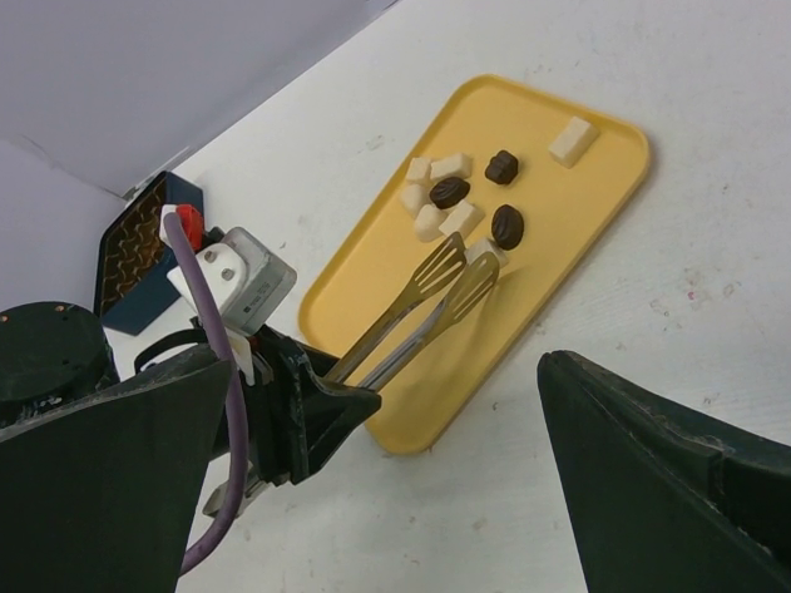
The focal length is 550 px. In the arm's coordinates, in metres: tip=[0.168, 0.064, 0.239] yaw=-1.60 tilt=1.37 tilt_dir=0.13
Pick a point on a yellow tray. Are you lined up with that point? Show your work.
Yellow tray: at (499, 115)
Spot straight below the gripper: (634, 460)
Gap right in the image: about -0.061 m
Gap up in the image: about 0.304 m
Image right, in the arm's axes = (cos(yaw), sin(yaw)) = (cos(-1.60), sin(-1.60)) = (-0.029, -1.000)
Image up, in the arm's axes = (-sin(yaw), cos(yaw)) = (1.000, -0.029)
Move = gap right * image right + gap up * image up = -0.061 * (-0.029, -1.000) + 0.304 * (1.000, -0.029) = (0.306, 0.052) m
Target = tip + move = (0.168, 0.064) + (0.306, 0.052) = (0.474, 0.116) m
Length of the move = sqrt(0.306^2 + 0.052^2) = 0.310 m
Lined up (within 0.02 m)? 0.310 >= 0.02, so no
